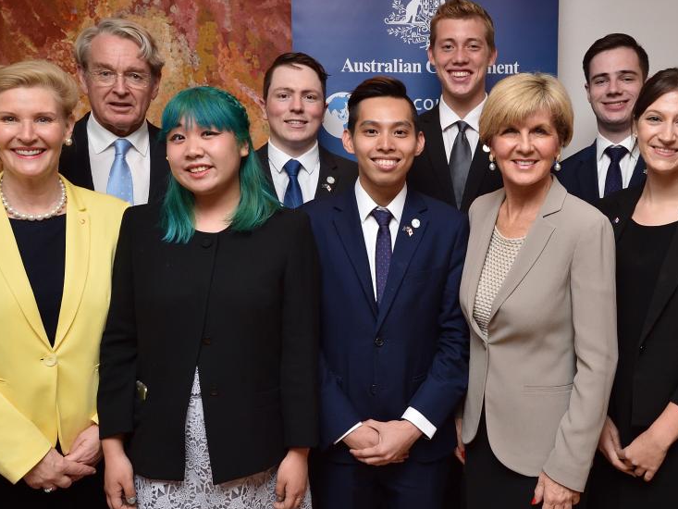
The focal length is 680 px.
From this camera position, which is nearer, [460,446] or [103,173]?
[460,446]

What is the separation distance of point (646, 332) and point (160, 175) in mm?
1742

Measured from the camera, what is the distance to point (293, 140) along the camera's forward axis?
8.78ft

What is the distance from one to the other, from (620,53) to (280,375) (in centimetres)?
191

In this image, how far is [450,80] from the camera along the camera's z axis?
8.79 feet

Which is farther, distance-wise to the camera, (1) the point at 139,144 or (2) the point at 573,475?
(1) the point at 139,144

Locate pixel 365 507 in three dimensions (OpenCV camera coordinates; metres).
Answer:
(0.08, 0.74, 2.00)

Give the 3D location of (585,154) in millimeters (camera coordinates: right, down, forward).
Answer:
(1034, -422, 2764)

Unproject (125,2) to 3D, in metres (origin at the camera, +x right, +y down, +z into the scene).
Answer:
(-1.06, -1.27, 3.56)

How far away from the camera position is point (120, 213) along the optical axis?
2.09 m

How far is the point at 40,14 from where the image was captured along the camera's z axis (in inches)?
141

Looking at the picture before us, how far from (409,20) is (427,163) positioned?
1.01 meters

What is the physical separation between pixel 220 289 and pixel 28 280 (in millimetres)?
530

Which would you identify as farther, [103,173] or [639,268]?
[103,173]

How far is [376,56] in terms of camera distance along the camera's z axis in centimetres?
331

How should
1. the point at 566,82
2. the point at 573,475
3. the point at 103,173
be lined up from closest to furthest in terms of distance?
1. the point at 573,475
2. the point at 103,173
3. the point at 566,82

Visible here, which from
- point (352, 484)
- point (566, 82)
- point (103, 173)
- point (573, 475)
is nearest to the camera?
point (573, 475)

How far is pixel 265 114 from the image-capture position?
3.67m

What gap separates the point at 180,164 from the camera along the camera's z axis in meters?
1.88

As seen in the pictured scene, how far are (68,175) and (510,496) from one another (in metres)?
1.87

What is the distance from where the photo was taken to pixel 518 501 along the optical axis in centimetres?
180

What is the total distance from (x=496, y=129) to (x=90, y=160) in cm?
155

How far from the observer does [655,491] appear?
5.85 ft
